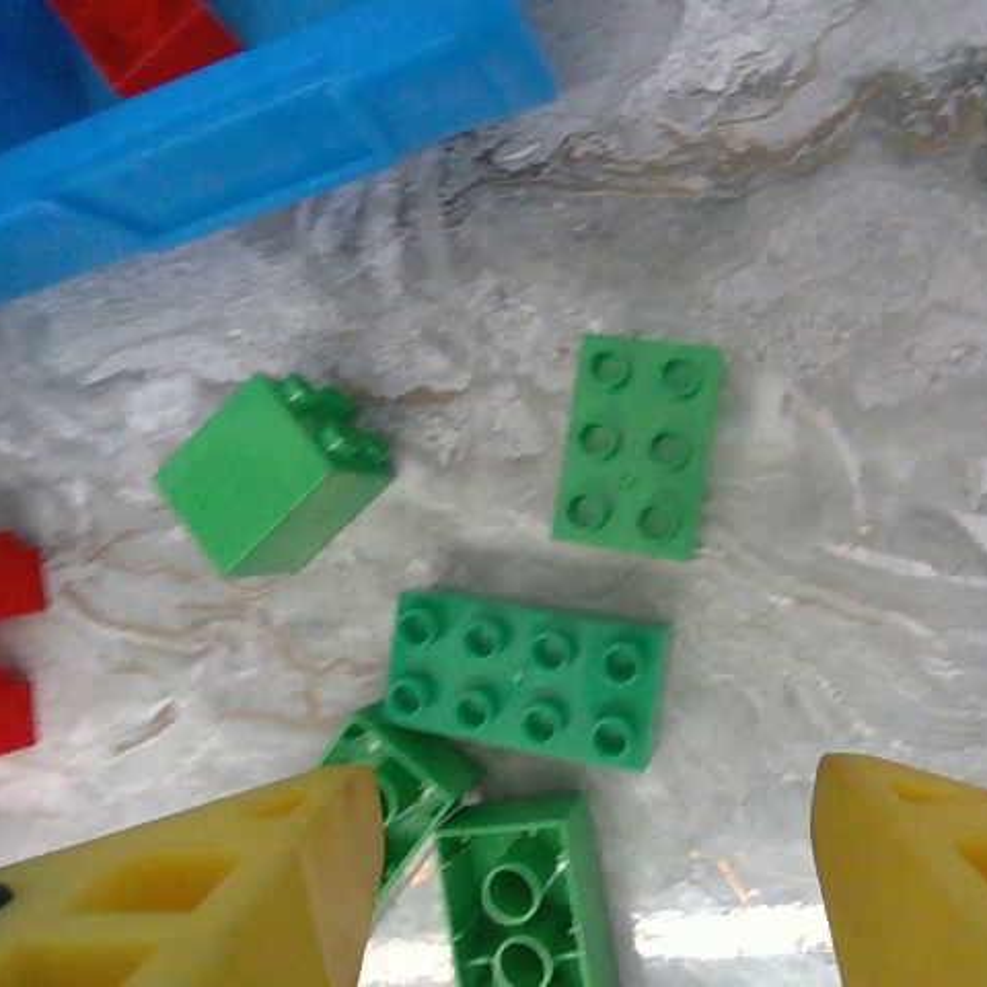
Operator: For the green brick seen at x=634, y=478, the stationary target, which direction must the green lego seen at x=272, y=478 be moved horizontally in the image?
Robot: Right.
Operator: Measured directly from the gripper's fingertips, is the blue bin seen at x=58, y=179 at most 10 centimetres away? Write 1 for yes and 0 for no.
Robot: 0
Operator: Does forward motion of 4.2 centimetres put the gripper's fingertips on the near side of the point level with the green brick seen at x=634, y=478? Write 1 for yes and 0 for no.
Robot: 1
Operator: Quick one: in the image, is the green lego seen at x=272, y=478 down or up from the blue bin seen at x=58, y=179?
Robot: Down.
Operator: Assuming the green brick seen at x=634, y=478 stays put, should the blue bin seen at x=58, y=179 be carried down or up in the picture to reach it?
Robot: Down.
